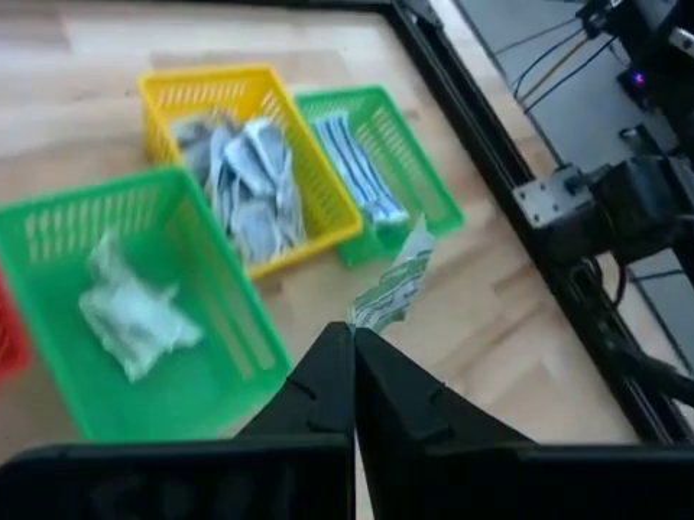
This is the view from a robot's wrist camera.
How far into the scene is the small pale packet at (395,286), counting from the camera, in cm?

13.9 cm

What's the spatial distance between the point at (185,153) and the small pale packet at (395,286), in cm?

22.6 cm

Can you measure the point at (534,317) to the point at (250,197), in cm?

35.4 cm

closer to camera: the point at (444,374) or the point at (297,31)?

the point at (444,374)

In this picture, how far from the camera is the point at (185,153), in cm?

31.1 cm

What's the depth of the point at (642,438) in this frame, in cm?

54.0 cm

How far is it from the point at (444,374) over to the point at (297,31), in cm?

37.8 cm

which one closer to camera, the point at (250,197) or the point at (534,317)?

the point at (250,197)

